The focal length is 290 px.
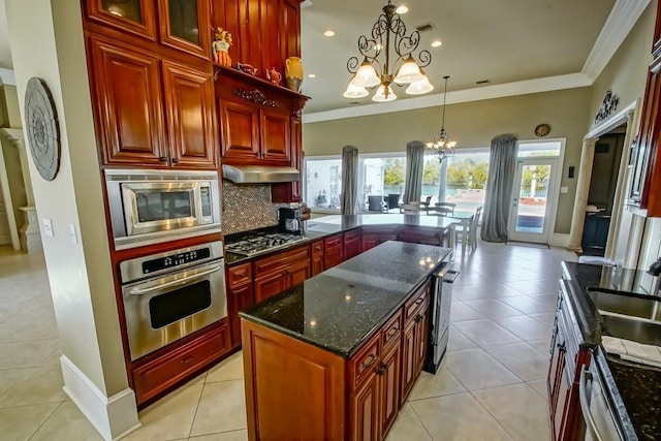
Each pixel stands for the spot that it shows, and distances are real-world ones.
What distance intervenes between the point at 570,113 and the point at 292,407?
25.0ft

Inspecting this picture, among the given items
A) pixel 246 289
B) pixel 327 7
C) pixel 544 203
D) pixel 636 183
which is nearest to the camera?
pixel 636 183

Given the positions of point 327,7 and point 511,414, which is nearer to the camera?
point 511,414

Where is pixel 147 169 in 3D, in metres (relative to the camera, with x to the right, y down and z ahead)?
(-1.15, -0.32, 1.82)

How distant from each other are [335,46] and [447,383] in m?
4.77

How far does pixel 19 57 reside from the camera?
176 centimetres

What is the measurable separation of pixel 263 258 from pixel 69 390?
5.33ft

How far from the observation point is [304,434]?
1277 millimetres

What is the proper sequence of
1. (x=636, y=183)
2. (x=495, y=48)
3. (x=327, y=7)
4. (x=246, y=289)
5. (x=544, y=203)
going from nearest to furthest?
1. (x=636, y=183)
2. (x=246, y=289)
3. (x=327, y=7)
4. (x=495, y=48)
5. (x=544, y=203)

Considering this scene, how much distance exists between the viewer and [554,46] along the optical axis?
459 cm

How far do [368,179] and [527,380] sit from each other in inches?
300

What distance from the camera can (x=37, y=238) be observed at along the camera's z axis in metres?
5.77

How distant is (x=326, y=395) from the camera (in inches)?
46.2

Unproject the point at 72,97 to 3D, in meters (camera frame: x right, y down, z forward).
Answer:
(-1.37, -0.65, 1.54)

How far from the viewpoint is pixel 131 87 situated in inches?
67.8

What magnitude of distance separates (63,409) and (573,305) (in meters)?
3.23

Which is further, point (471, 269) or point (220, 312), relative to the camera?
point (471, 269)

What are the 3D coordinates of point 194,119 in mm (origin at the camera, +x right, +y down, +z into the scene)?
(-979, -729, 2092)

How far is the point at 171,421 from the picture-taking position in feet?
6.14

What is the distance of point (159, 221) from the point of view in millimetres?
1892

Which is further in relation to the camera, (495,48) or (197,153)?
(495,48)

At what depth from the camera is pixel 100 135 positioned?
160 cm

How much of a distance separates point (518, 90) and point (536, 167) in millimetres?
1765
